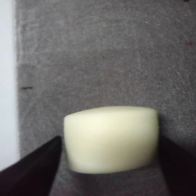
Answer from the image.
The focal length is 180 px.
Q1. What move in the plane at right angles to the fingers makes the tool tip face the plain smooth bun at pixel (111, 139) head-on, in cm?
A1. right by 0.1 and up by 1.5

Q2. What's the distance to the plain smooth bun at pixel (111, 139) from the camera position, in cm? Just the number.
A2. 9.9

